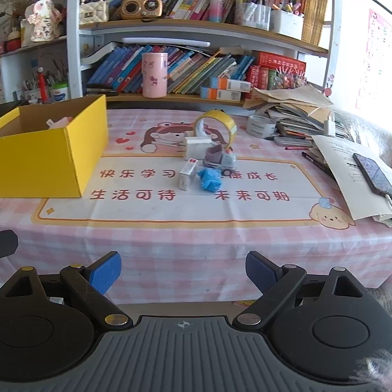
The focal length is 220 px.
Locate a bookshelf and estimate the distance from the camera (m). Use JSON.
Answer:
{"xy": [190, 96], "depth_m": 0.760}

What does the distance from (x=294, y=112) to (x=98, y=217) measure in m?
0.594

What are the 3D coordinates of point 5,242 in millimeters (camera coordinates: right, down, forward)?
(-128, 31, 109)

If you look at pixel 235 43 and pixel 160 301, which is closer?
pixel 160 301

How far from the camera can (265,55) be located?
2.358ft

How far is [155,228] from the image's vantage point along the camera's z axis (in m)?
0.286

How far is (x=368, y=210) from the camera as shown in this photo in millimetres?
319

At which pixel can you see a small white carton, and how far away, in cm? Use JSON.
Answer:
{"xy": [187, 174], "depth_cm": 34.3}

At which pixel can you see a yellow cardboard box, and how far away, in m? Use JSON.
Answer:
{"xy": [30, 157], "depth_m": 0.259}

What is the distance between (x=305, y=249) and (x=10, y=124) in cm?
62.4

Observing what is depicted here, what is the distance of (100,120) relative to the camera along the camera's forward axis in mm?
403

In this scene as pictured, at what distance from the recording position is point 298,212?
13.41 inches

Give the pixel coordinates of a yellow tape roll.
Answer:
(216,125)

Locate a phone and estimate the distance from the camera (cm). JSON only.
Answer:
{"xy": [374, 174], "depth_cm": 37.6}

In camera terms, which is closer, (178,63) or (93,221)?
(93,221)

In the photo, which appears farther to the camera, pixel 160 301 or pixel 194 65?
pixel 194 65

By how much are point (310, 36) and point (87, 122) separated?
83.8cm

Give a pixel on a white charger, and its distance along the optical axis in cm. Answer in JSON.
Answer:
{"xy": [197, 146], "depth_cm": 42.4}

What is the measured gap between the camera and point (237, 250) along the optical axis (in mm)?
285

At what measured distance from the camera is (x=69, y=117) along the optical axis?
392 mm

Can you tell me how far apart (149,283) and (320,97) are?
29.46 inches

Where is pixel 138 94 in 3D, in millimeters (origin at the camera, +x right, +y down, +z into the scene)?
(-202, -369, 741)

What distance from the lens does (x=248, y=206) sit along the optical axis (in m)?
0.340
